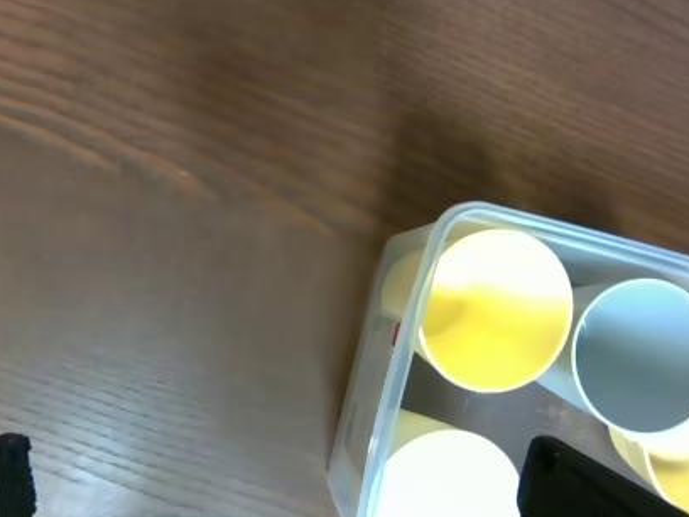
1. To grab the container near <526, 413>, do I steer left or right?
Right.
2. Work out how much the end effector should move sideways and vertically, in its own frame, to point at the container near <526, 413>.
16.5 cm right, 16.5 cm down.
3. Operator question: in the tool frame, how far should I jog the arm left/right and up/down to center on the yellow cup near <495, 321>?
12.5 cm right, 8.6 cm down.
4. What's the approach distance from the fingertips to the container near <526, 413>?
20.6 cm.
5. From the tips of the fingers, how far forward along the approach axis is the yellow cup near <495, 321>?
19.0 cm.
